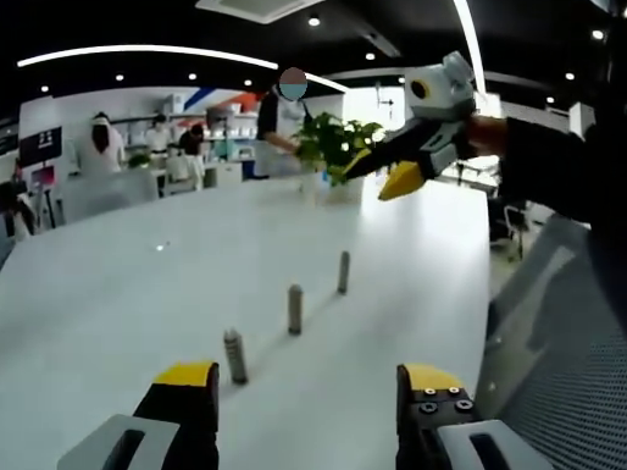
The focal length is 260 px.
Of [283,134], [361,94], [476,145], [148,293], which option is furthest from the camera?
[361,94]

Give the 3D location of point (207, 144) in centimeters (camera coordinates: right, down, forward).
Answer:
(-171.4, -148.3, 379.2)

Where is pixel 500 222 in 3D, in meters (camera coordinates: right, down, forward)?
(2.397, -0.181, 2.683)

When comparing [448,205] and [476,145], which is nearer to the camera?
[476,145]

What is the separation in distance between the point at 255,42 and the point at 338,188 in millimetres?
4097

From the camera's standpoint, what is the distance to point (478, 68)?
2886 millimetres

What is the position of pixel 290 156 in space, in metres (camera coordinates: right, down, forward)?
(-0.148, -0.514, 1.645)

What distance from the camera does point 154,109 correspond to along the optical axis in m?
3.781

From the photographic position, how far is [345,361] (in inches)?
9.06

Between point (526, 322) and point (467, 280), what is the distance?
0.178 metres

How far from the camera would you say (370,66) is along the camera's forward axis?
412.0 centimetres

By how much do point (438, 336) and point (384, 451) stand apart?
0.161 meters

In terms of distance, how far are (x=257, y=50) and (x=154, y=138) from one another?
7.741 ft

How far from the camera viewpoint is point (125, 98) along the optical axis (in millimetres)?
3308

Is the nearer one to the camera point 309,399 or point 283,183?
point 309,399

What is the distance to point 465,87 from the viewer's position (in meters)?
0.218

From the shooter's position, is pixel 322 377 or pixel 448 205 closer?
pixel 322 377

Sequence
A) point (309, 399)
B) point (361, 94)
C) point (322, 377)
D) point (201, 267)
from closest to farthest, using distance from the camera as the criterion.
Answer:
point (309, 399)
point (322, 377)
point (201, 267)
point (361, 94)

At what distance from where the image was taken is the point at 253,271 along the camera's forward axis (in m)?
0.409

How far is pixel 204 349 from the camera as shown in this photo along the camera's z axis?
0.234 meters

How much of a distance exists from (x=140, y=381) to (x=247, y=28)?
4.365 meters

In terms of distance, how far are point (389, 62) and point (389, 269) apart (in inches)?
195.24

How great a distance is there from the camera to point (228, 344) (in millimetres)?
181
